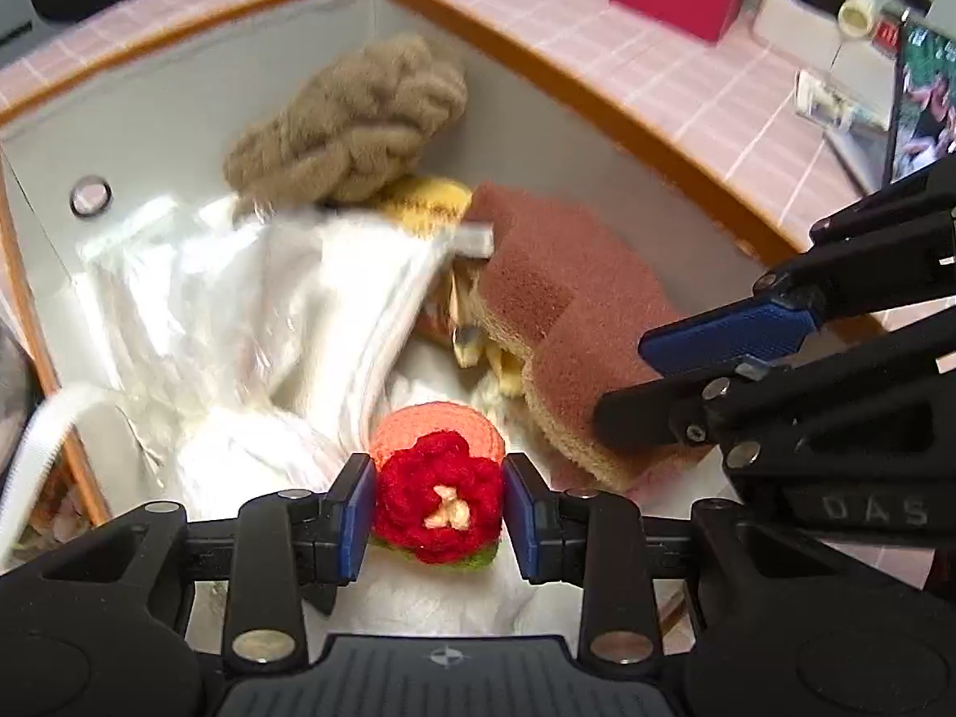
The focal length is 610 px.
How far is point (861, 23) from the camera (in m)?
0.423
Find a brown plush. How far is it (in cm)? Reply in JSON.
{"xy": [362, 118], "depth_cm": 23.3}
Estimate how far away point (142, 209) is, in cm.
30.4
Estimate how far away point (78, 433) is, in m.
0.131
